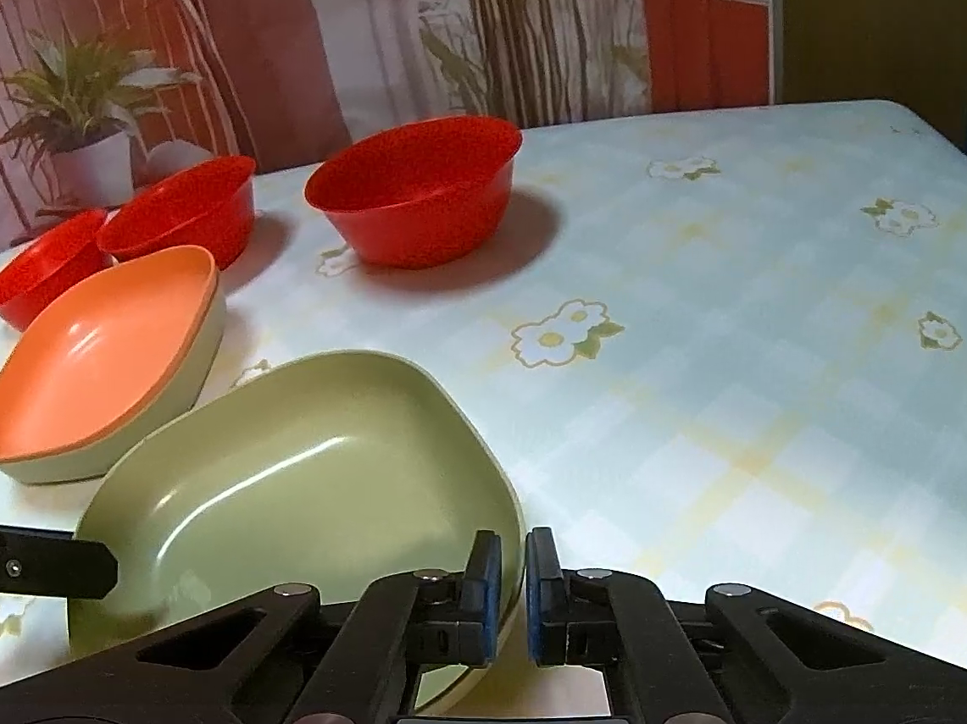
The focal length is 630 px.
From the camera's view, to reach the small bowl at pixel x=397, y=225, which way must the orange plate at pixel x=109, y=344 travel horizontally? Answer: Right
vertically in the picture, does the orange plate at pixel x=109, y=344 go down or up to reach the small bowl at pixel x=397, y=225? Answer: Up
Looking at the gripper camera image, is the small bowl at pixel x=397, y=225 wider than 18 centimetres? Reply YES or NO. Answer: NO
